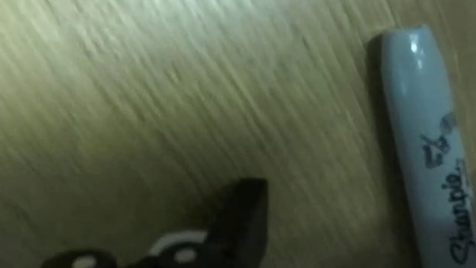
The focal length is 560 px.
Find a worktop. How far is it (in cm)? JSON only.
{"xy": [105, 74], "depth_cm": 13.9}
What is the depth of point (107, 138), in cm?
14.2
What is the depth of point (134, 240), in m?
0.15
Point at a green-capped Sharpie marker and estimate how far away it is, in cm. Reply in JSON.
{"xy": [434, 173], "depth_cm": 15.7}
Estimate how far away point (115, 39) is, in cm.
13.8
